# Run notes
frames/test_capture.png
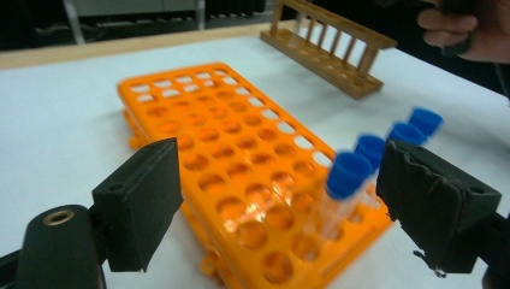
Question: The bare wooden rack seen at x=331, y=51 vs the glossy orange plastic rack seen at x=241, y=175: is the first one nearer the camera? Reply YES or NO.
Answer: NO

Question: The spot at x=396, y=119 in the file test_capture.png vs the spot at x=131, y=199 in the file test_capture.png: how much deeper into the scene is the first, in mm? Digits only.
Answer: 300

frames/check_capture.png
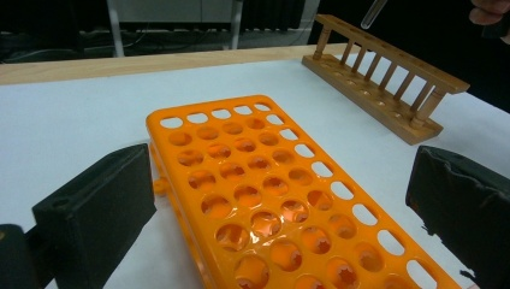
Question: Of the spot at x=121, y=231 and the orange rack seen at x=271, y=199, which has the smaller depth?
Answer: spot at x=121, y=231

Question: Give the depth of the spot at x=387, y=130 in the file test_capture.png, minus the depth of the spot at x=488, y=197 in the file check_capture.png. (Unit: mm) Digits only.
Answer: 280

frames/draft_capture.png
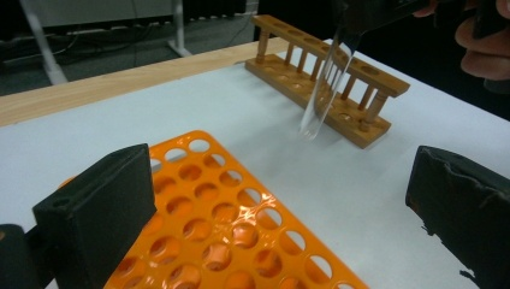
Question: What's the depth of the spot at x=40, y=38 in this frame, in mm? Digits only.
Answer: 1270

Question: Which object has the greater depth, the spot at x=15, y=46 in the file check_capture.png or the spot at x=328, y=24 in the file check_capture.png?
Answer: spot at x=15, y=46 in the file check_capture.png

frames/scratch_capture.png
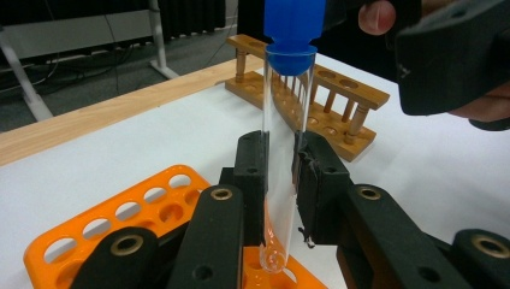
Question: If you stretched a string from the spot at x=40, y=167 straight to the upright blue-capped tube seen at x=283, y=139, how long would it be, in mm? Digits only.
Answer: 313

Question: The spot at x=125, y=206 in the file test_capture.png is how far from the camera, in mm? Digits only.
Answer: 64

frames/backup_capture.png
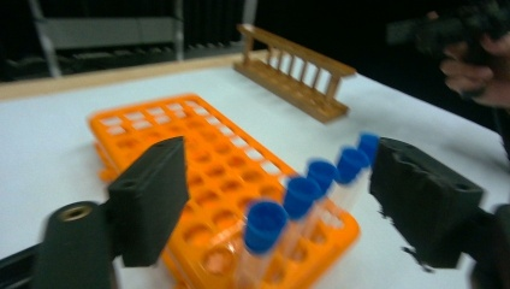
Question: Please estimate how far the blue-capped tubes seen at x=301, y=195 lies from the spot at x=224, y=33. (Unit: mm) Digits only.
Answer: 2751

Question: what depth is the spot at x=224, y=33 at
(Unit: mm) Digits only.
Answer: 2600

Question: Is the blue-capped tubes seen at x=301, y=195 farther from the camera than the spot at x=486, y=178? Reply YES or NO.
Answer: NO

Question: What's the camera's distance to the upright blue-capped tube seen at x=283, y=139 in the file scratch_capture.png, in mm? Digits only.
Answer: 74

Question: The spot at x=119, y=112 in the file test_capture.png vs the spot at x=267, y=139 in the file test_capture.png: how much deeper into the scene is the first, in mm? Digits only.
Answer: 60

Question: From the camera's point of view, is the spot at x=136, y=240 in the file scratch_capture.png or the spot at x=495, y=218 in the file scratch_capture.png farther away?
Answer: spot at x=495, y=218 in the file scratch_capture.png

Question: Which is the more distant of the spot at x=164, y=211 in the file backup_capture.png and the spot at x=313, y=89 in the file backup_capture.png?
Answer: spot at x=313, y=89 in the file backup_capture.png

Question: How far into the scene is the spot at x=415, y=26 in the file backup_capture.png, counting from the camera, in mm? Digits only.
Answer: 365

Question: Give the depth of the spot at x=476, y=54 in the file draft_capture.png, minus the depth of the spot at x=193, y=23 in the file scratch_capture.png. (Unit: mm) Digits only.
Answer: -2155

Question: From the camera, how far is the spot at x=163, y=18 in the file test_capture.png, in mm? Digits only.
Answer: 2077

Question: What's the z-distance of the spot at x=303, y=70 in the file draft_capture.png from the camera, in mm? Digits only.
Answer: 473

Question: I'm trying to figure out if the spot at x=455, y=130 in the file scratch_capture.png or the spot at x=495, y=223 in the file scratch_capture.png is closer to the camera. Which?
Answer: spot at x=495, y=223 in the file scratch_capture.png

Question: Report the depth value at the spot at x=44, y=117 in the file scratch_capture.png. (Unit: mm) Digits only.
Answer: 1269

